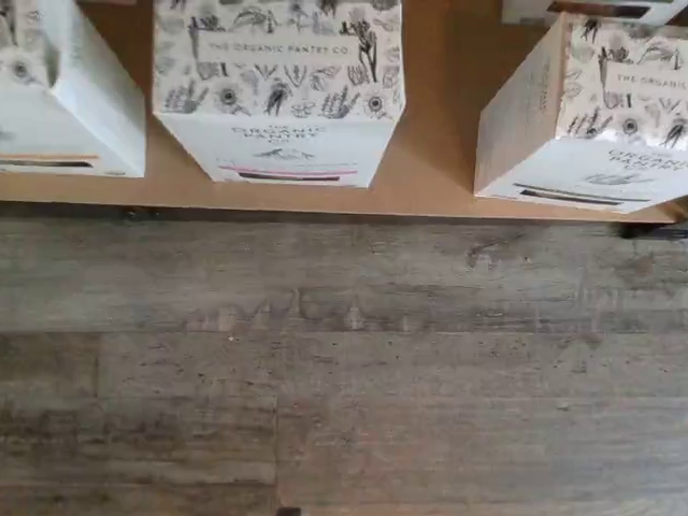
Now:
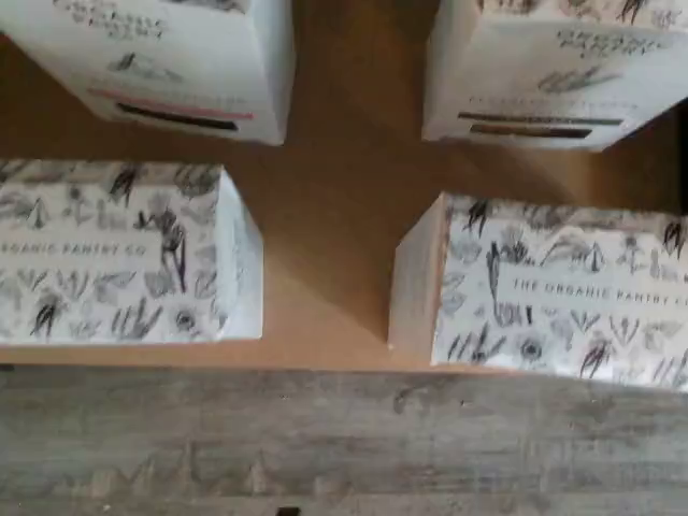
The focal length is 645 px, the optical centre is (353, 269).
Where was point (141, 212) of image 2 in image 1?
[344, 21]
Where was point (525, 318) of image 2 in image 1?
[626, 103]
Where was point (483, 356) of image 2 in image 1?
[594, 131]
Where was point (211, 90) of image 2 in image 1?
out of view
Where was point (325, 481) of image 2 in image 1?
[411, 320]
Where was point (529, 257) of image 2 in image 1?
[629, 58]
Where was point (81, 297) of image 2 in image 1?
[301, 85]
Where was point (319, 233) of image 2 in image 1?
[416, 101]
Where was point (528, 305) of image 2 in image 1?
[628, 93]
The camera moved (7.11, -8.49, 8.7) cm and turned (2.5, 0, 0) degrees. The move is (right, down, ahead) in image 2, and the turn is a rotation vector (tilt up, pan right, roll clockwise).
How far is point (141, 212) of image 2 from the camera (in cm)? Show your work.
Match in image 1: (344, 21)
Lens distortion: small
Corrected for the turn = (344, 21) rotated by (-2.5, 0, 0) degrees = (344, 53)
Disparity in x = 344 - 141 = 203 px
Pixels from centre = 344 - 353 = -9 px
Depth = (focal length · move right - pixels from centre · move ahead) / disparity = (645 · 7.11 - (-9) · 8.7) / 203 = (4585.95 - (-78.3)) / 203 = 4664.25 / 203 = 23.0 cm
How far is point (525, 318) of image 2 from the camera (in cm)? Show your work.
Match in image 1: (626, 103)
Lens distortion: small
Corrected for the turn = (626, 103) rotated by (-2.5, 0, 0) degrees = (623, 133)
Disparity in y = 133 - 318 = -185 px
Pixels from centre = 133 - 269 = -136 px
Depth = (focal length · move down - pixels from centre · move ahead) / disparity = (645 · (-8.49) - (-136) · 8.7) / (-185) = (-5476.05 - (-1183.2)) / (-185) = -4292.85 / (-185) = 23.2 cm
